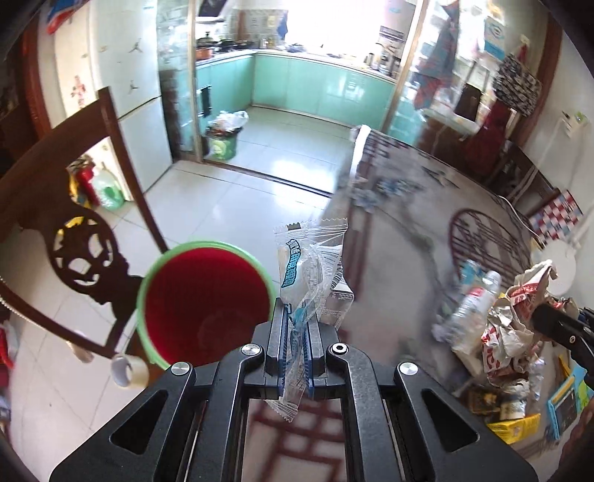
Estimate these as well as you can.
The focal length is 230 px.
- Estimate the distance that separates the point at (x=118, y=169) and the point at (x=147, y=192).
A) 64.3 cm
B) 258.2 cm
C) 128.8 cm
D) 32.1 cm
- D) 32.1 cm
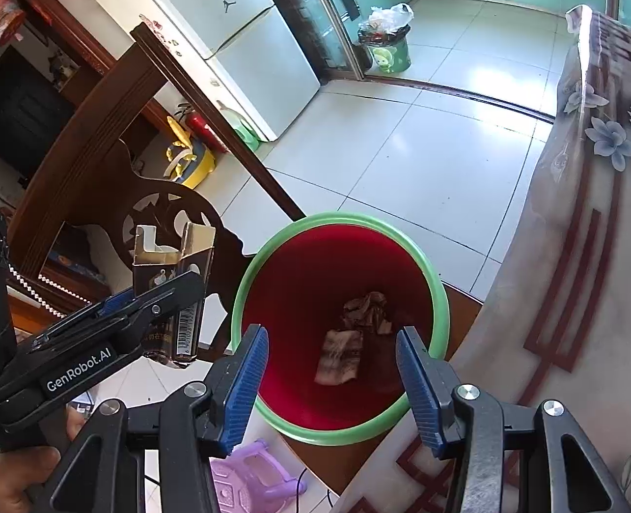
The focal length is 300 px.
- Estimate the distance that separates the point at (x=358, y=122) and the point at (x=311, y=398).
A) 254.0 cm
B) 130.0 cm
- B) 130.0 cm
